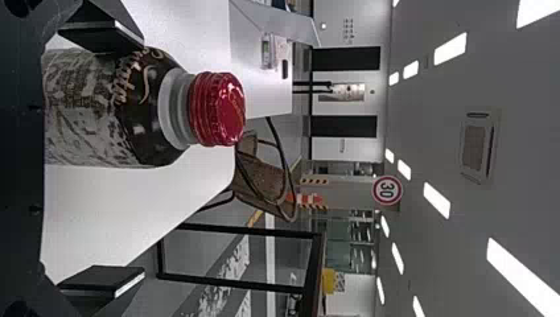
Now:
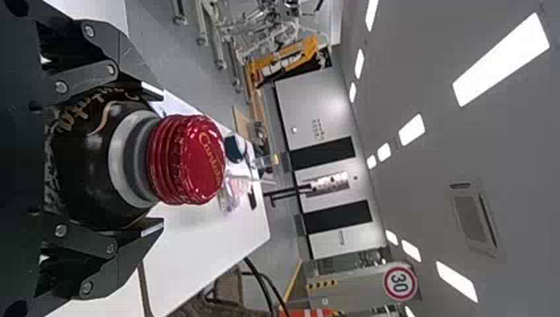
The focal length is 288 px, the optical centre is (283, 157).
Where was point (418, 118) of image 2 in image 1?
[462, 36]
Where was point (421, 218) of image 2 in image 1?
[425, 141]
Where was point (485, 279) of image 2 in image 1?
[464, 201]
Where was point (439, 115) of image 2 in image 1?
[486, 37]
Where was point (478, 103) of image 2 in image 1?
[540, 26]
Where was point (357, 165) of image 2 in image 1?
[377, 79]
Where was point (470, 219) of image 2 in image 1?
[473, 149]
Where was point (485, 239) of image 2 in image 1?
[480, 168]
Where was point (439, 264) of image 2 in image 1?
[425, 184]
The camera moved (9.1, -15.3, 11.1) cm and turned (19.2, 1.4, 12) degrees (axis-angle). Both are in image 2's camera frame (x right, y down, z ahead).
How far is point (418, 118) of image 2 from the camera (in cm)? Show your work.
Match in image 1: (462, 36)
Lens distortion: small
Corrected for the turn = (462, 36) rotated by (-19.2, -1.4, -12) degrees = (420, 110)
Shift in y = 110 − 118 = -8 px, too small to triangulate
Depth by eye ≈ 425.8 cm
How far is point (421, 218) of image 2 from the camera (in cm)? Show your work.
Match in image 1: (425, 141)
Lens distortion: small
Corrected for the turn = (425, 141) rotated by (-19.2, -1.4, -12) degrees = (423, 209)
Shift in y = 209 − 218 = -9 px, too small to triangulate
Depth by eye ≈ 498.6 cm
